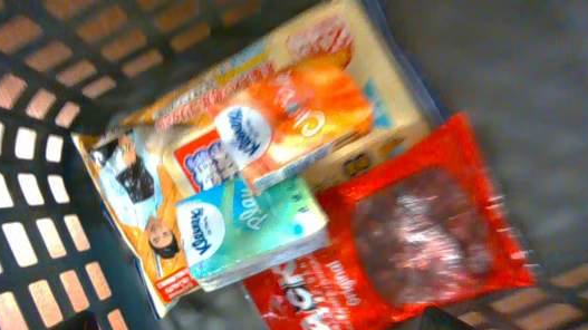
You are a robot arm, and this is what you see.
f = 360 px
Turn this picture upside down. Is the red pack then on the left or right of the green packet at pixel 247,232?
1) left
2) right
1
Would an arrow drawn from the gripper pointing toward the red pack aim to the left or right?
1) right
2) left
1
